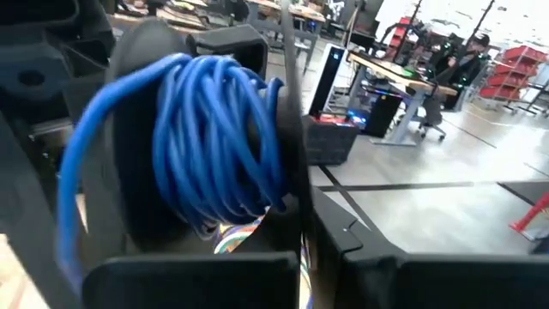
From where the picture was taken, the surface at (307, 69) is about 4.89 meters away.
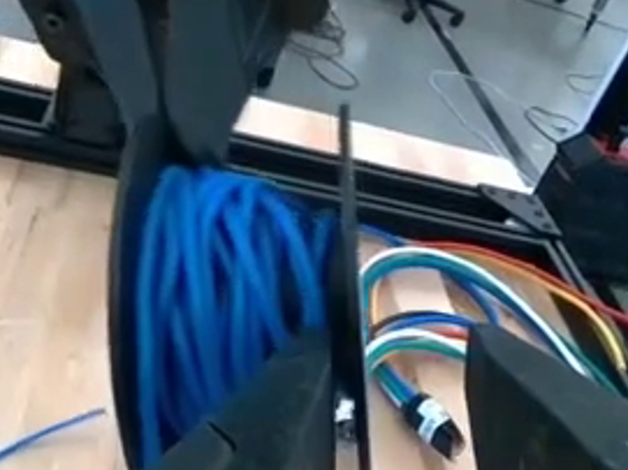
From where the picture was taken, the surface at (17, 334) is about 0.39 meters away.
